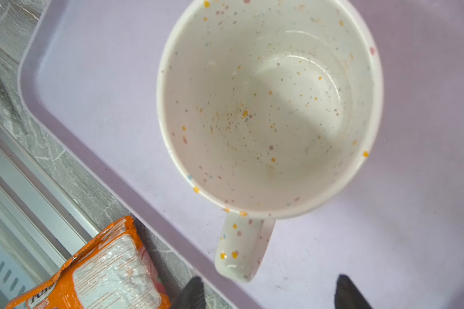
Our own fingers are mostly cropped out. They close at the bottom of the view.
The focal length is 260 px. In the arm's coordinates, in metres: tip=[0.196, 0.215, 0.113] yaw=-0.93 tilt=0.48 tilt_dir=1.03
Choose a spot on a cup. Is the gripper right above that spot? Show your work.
Cup: at (269, 88)
Going straight down, the gripper lands at: (293, 214)
Gap right in the picture: about -0.015 m
Gap up in the picture: about 0.085 m
Picture right, in the arm's axes = (cos(yaw), sin(yaw)) = (cos(-0.93), sin(-0.93)) = (0.598, -0.802)
Picture up, in the arm's axes = (-sin(yaw), cos(yaw)) = (0.802, 0.598)
Move = gap right * picture right + gap up * picture up = -0.015 * (0.598, -0.802) + 0.085 * (0.802, 0.598) = (0.059, 0.063) m
Target = tip + move = (0.196, 0.215) + (0.059, 0.063) = (0.255, 0.278) m
Distance to move = sqrt(0.059^2 + 0.063^2) = 0.086 m
Lined up (within 0.02 m)? 0.086 >= 0.02, so no
